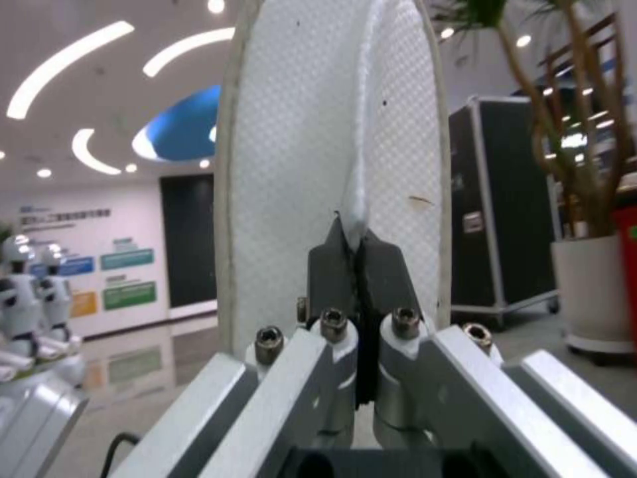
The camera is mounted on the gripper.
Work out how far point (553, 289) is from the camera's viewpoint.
The depth is 248 cm.
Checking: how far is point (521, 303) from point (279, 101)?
My estimate is 271 cm.
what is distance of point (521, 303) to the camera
Estimated at 236 cm.
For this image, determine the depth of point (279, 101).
It's about 18 cm away.
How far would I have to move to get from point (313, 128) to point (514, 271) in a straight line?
Around 262 cm, point to point.
